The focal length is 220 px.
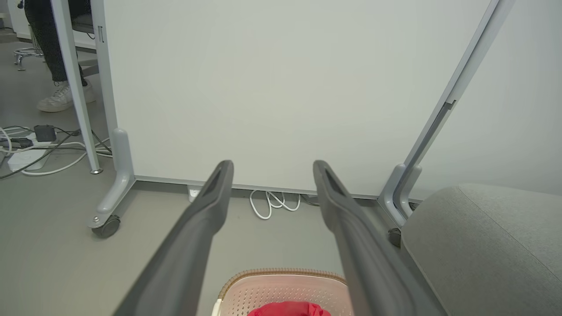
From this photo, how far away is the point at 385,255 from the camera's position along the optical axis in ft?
0.179

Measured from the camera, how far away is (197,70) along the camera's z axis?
557 millimetres

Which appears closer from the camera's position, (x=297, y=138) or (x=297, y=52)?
(x=297, y=52)

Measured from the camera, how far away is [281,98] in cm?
62.0

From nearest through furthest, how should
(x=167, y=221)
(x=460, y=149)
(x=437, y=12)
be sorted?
(x=437, y=12), (x=167, y=221), (x=460, y=149)

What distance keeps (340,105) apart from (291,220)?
17.03 inches

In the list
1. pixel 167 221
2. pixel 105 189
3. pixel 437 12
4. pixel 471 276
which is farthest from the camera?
pixel 105 189

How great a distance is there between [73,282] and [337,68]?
2.768ft

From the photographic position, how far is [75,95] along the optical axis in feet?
2.124

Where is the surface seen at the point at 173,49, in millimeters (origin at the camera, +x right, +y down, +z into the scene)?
(-264, -254, 526)

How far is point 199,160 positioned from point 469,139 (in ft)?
3.180

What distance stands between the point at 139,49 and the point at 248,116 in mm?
317

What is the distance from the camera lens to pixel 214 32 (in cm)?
51.7

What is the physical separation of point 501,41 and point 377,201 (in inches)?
25.98

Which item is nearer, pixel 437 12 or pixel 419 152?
pixel 437 12

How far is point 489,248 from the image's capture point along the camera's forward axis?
408 mm

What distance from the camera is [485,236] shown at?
42.1cm

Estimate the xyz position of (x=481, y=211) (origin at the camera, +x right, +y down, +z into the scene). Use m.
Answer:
(0.449, 0.133, 0.458)

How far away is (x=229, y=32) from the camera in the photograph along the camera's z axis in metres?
0.521

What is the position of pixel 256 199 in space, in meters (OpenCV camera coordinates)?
(-0.090, 0.184, 0.834)

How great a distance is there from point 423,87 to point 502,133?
1.410 feet

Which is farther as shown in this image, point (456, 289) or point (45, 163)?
point (45, 163)

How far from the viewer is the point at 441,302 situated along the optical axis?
469 millimetres
